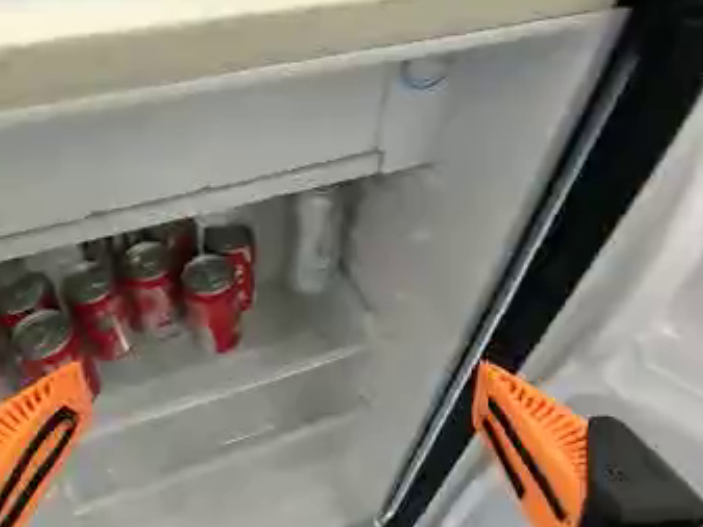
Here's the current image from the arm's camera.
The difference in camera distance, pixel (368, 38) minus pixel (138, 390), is -28.3 cm.
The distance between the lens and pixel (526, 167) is 32.0 cm.
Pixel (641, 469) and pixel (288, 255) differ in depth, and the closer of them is pixel (641, 469).
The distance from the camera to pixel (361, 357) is 65.3 cm.
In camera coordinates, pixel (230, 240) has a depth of 51.1 cm.
